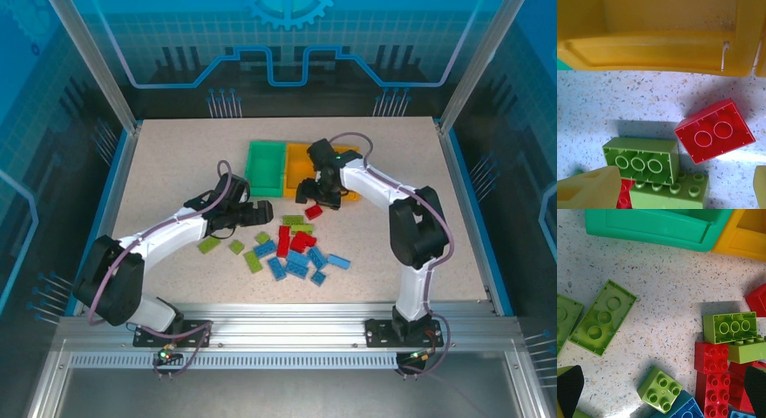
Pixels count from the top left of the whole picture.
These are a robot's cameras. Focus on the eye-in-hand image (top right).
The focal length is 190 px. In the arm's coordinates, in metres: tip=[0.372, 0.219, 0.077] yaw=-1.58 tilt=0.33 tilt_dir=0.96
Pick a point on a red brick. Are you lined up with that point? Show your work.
Red brick: pixel (714, 131)
Spot straight below the gripper: (702, 138)
Error right in the picture ~ 0.008 m
Error up in the picture ~ 0.006 m
Picture right, in the arm's axes = (cos(yaw), sin(yaw)) = (cos(-1.58), sin(-1.58)) = (-0.009, -1.000)
Picture up, in the arm's axes = (-sin(yaw), cos(yaw)) = (1.000, -0.009)
Move = error right * picture right + error up * picture up = 0.008 * (-0.009, -1.000) + 0.006 * (1.000, -0.009) = (0.006, -0.008) m
Target = tip + move = (0.372, 0.219) + (0.006, -0.008) = (0.378, 0.211) m
Length of the move = sqrt(0.006**2 + (-0.008)**2) = 0.010 m
Lined up (within 0.02 m)? 0.010 < 0.02, so yes
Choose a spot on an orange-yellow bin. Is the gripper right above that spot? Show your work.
Orange-yellow bin: pixel (659, 47)
Spot straight below the gripper: (702, 138)
Error right in the picture ~ -0.021 m
Error up in the picture ~ 0.062 m
Picture right, in the arm's axes = (cos(yaw), sin(yaw)) = (cos(-1.58), sin(-1.58)) = (-0.009, -1.000)
Picture up, in the arm's axes = (-sin(yaw), cos(yaw)) = (1.000, -0.009)
Move = error right * picture right + error up * picture up = -0.021 * (-0.009, -1.000) + 0.062 * (1.000, -0.009) = (0.062, 0.020) m
Target = tip + move = (0.372, 0.219) + (0.062, 0.020) = (0.434, 0.239) m
Length of the move = sqrt(0.062**2 + 0.020**2) = 0.065 m
Lined up (within 0.02 m)? 0.065 >= 0.02, so no
